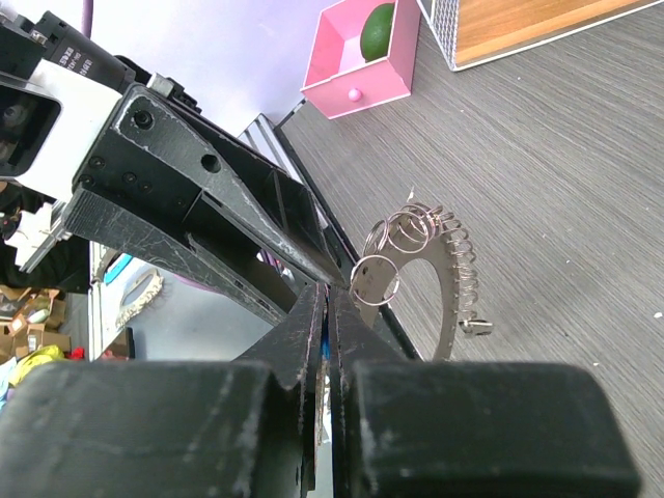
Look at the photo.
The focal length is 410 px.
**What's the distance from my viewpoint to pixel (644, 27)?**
Close to 41.7 cm.

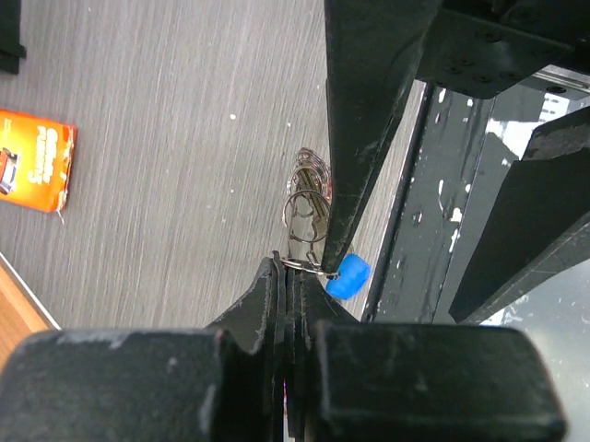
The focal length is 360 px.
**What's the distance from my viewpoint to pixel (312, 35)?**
Close to 37.4 cm.

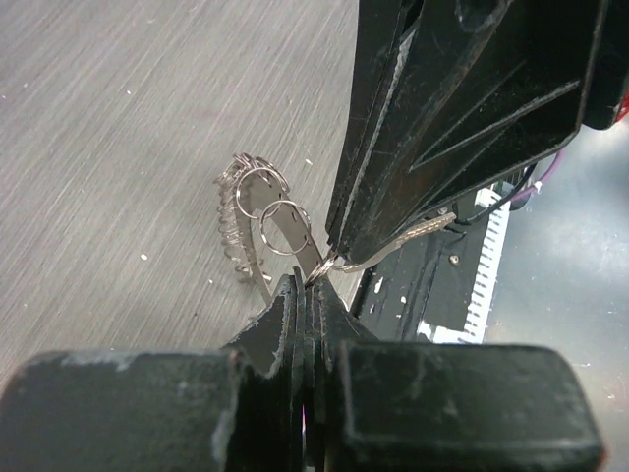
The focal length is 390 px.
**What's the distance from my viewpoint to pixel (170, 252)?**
Close to 34.5 cm.

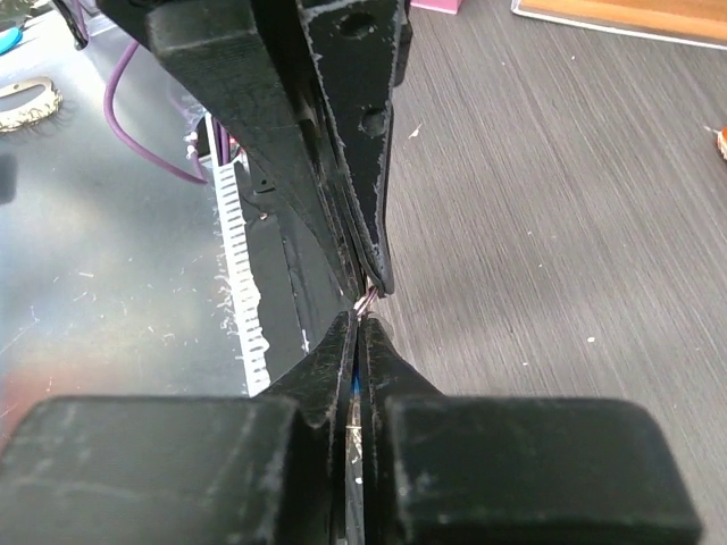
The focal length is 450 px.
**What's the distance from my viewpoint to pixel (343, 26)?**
Close to 9.3 cm.

